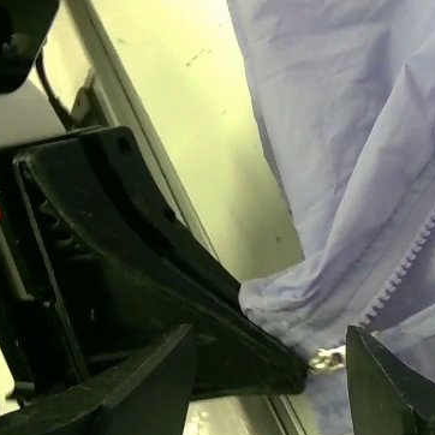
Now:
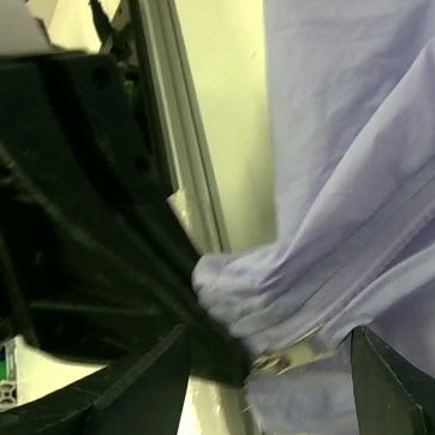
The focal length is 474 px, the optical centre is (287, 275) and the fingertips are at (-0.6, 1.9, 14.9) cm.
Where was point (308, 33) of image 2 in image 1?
[294, 75]
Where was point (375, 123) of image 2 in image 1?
[374, 138]
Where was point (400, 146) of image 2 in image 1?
[401, 153]
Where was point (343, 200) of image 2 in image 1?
[360, 210]
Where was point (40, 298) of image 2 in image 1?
[97, 352]
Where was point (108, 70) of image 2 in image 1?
[128, 139]
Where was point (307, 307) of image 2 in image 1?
[348, 308]
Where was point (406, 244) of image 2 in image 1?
[426, 237]
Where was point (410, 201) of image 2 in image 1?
[420, 199]
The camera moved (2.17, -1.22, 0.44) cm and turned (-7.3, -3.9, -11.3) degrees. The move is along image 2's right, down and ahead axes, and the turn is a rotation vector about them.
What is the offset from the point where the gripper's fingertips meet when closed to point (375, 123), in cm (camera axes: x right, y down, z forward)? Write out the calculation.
In image 1: (374, 138)
Lens distortion: small
Corrected for the turn = (374, 138) rotated by (7.3, 3.9, 11.3) degrees = (445, 92)
Disparity in x = 445 − 375 = 70 px
Pixels from centre = 445 − 287 = 158 px
Depth = (focal length × move right − pixels from centre × move ahead) / disparity = (474 × 2.17 − 158 × 0.44) / 70 = (1028.58 − 69.52) / 70 = 959.06 / 70 = 13.7 cm
Right of the camera = (x − centre x) × depth / focal length = (375 − 287) × 13.7 / 474 = 2.5 cm
Down from the camera = (y − centre y) × depth / focal length = (123 − 275) × 13.7 / 474 = -4.4 cm
Offset = (right, down, depth) − fingertips = (2.5, -4.4, 13.7) − (-0.6, 1.9, 14.9) = (3.1, -6.3, -1.2) cm
Between the fingers? no
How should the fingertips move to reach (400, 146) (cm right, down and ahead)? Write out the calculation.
In image 1: (401, 153)
Lens distortion: small
Corrected for the turn = (401, 153) rotated by (7.3, 3.9, 11.3) degrees = (470, 113)
Disparity in x = 470 − 400 = 70 px
Pixels from centre = 470 − 287 = 183 px
Depth = (focal length × move right − pixels from centre × move ahead) / disparity = (474 × 2.17 − 183 × 0.44) / 70 = (1028.58 − 80.52) / 70 = 948.06 / 70 = 13.5 cm
Right of the camera = (x − centre x) × depth / focal length = (400 − 287) × 13.5 / 474 = 3.2 cm
Down from the camera = (y − centre y) × depth / focal length = (146 − 275) × 13.5 / 474 = -3.7 cm
Offset = (right, down, depth) − fingertips = (3.2, -3.7, 13.5) − (-0.6, 1.9, 14.9) = (3.8, -5.6, -1.4) cm
Between the fingers? no
